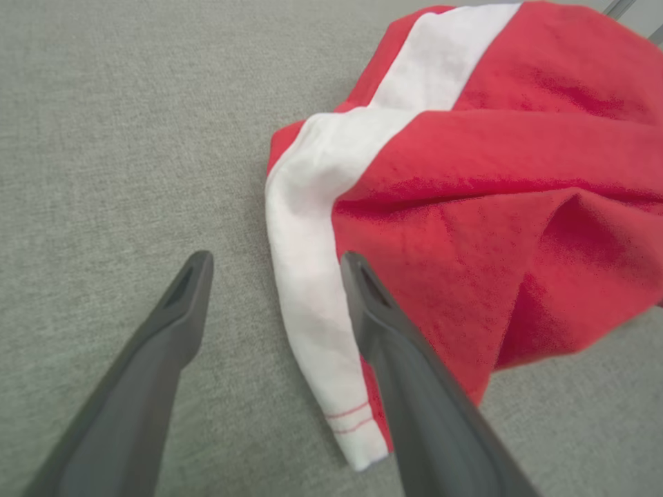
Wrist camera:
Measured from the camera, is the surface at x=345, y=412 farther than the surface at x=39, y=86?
No
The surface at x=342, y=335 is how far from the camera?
11.5 centimeters
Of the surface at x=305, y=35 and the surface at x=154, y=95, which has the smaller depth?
The surface at x=154, y=95
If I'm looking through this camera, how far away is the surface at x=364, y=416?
11.2 centimeters
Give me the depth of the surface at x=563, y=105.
13.5 centimeters
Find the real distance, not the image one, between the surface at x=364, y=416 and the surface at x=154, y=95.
17.2 centimeters
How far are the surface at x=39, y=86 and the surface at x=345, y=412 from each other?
19.7 centimeters
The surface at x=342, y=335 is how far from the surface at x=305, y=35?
21.4 centimeters
